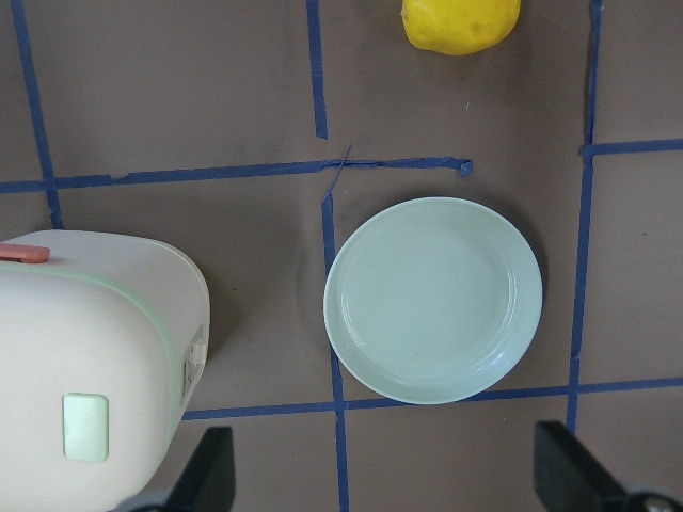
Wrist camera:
Along its own axes, the gripper should go toward the orange handle seen at x=11, y=251 by 9 in to the left and 2 in up.
Only counting the approach direction, the pale green button seen at x=86, y=411 is forward of the fingertip plane by 5 in.
With respect to the gripper tips, the lateral displacement of the pale green button seen at x=86, y=411 is 6 in to the left.
For the fingertips to be even with the orange handle seen at x=11, y=251, the arm must advance 6 in.
